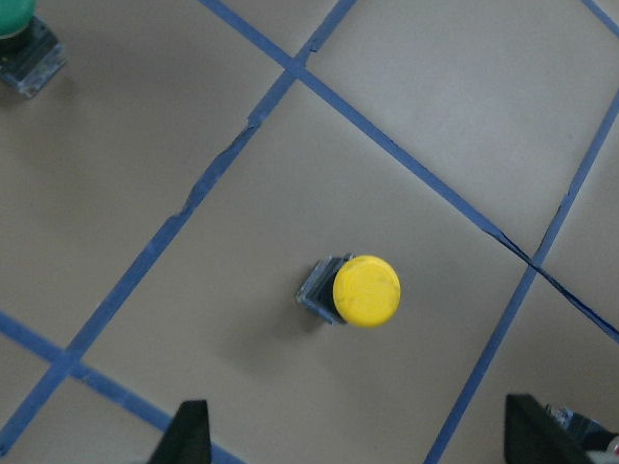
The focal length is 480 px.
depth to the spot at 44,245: 28 cm.
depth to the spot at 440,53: 37 cm.
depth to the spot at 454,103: 37 cm.
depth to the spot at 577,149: 40 cm.
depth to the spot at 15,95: 28 cm.
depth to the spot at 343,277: 26 cm.
